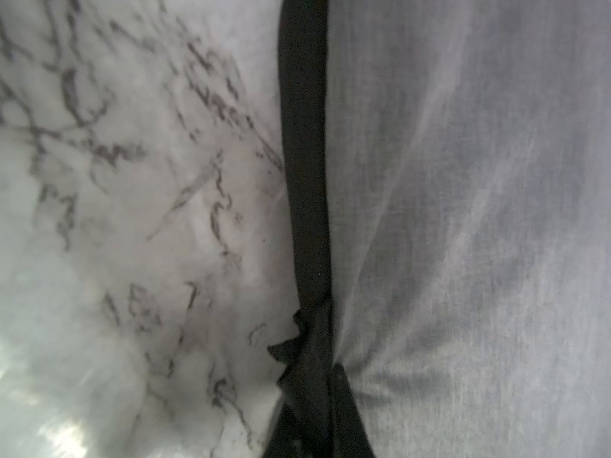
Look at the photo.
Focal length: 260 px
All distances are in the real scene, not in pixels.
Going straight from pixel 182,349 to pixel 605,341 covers 9 inches.
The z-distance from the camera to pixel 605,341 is 6 inches.
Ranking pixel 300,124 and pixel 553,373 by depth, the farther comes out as pixel 553,373.
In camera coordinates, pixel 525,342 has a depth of 5 inches.
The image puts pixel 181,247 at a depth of 3 inches.
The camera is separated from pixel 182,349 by 3 inches.
